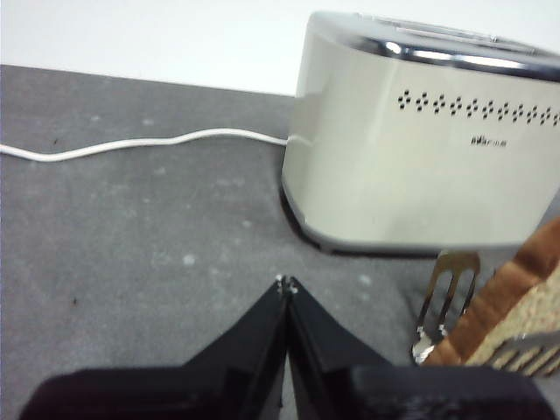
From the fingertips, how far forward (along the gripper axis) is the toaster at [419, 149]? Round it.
7 inches
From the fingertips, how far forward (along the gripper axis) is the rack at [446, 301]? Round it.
6 inches
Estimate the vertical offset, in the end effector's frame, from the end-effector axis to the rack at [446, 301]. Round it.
Down 4 inches
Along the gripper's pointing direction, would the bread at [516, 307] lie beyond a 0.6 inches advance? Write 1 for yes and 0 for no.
1
